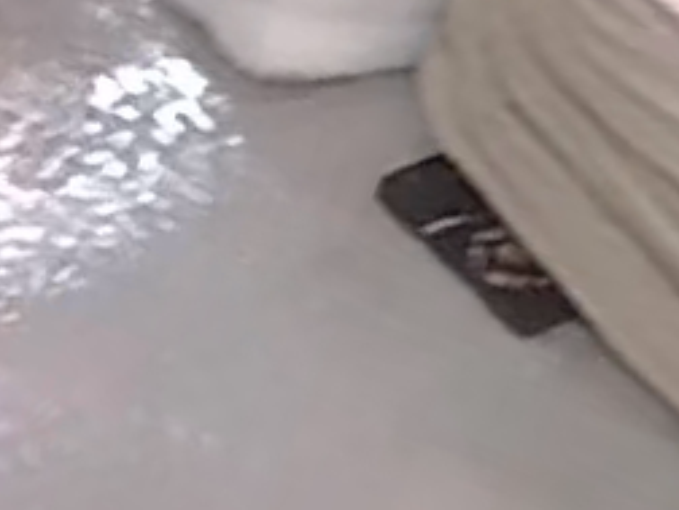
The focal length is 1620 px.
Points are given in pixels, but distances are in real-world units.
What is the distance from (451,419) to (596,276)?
0.128 metres

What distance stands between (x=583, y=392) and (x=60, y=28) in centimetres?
51.5

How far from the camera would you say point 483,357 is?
1.066 meters

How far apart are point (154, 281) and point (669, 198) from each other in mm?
342

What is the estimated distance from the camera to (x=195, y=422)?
1019mm

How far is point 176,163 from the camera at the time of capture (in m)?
1.184

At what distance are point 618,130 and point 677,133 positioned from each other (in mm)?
43

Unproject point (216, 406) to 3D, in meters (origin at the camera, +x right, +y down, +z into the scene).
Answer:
(-0.078, 0.096, 1.028)

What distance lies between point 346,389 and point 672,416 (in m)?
0.199

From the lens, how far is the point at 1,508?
953 millimetres

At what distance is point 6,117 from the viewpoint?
121.5 cm

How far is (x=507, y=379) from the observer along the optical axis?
41.57 inches

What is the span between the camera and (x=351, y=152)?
1.191 m

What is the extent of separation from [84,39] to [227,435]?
16.31 inches

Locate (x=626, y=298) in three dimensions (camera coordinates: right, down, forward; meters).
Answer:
(0.174, 0.027, 1.033)

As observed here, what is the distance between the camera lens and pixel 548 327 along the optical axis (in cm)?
108.4

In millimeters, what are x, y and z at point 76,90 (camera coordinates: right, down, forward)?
(-203, -128, 1246)

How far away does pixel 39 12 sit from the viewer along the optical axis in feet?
4.224
